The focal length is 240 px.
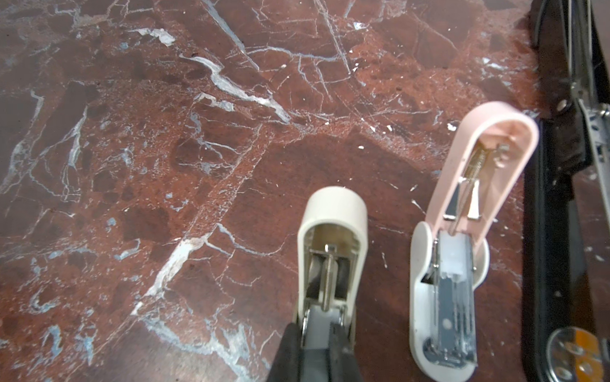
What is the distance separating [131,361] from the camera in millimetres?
126

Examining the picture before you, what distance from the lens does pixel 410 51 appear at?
20.4 centimetres

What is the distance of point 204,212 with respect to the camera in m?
0.158

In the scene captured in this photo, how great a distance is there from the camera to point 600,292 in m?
0.098

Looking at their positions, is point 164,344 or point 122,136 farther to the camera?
point 122,136

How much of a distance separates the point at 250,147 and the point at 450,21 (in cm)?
20.4

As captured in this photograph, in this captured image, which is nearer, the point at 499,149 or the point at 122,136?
the point at 499,149

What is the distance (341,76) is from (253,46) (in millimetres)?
86

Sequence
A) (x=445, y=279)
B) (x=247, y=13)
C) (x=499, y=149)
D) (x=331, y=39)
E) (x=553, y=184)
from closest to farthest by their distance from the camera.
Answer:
(x=499, y=149), (x=445, y=279), (x=553, y=184), (x=331, y=39), (x=247, y=13)

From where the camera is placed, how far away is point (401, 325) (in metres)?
0.122

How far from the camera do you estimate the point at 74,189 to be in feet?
0.569

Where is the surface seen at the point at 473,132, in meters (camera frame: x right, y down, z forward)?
(0.062, -0.020, 0.089)

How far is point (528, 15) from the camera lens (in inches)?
8.28

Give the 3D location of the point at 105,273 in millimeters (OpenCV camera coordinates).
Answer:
(-117, 46, 147)

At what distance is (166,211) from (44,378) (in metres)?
0.095

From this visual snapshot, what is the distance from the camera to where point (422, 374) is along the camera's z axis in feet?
0.369

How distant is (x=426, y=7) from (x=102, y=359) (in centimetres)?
33.8
